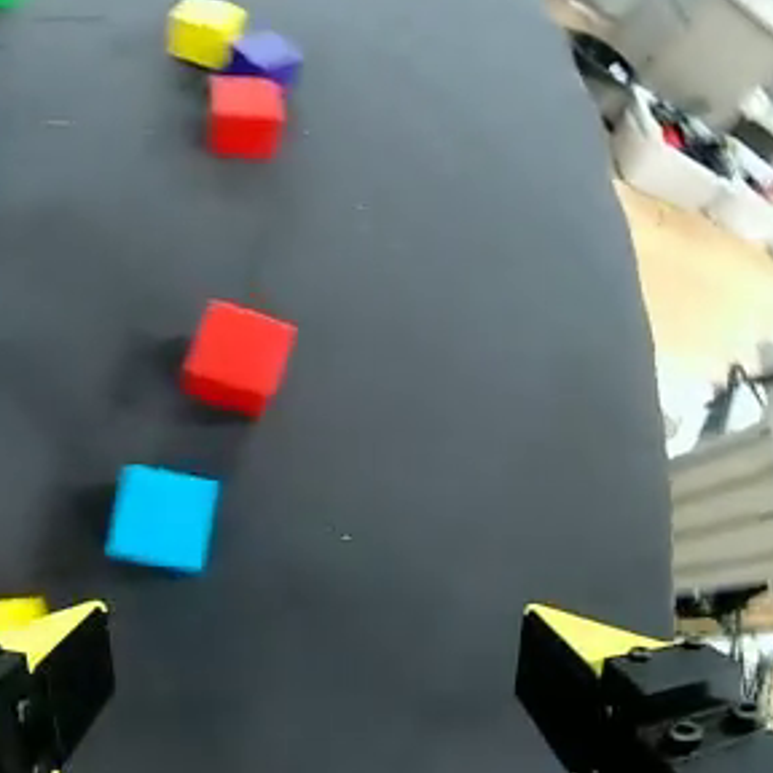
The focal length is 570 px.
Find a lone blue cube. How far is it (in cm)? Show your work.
Pixel: (162, 519)
Opposite edges: (113, 509), (213, 529)
Size in pixels = sqrt((213 - 113)**2 + (529 - 509)**2) = 102 px
Actual size ~ 3.3 cm
Depth = focal length * actual size / size in pixels = 570 * 3.3 / 102 = 18.4 cm
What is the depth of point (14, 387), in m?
0.204
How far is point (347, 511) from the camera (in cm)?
21.6
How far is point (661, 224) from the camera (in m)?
1.440
